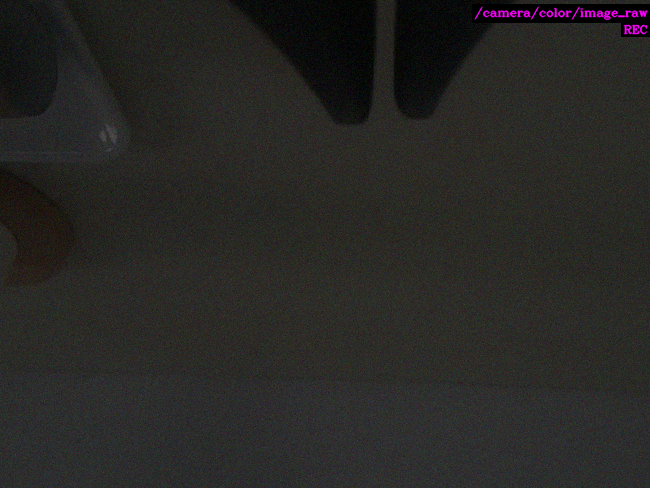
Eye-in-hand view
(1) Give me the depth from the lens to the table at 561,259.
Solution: 475 mm
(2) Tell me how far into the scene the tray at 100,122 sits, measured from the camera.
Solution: 405 mm
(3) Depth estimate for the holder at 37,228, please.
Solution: 482 mm
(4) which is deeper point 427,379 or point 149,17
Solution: point 427,379
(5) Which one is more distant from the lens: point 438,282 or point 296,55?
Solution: point 438,282
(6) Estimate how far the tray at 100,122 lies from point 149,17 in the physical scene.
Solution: 83 mm
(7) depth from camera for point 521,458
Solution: 621 mm
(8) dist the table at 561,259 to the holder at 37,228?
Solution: 331 mm
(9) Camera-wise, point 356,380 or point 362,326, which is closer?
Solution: point 362,326
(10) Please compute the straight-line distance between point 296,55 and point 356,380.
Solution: 604 mm
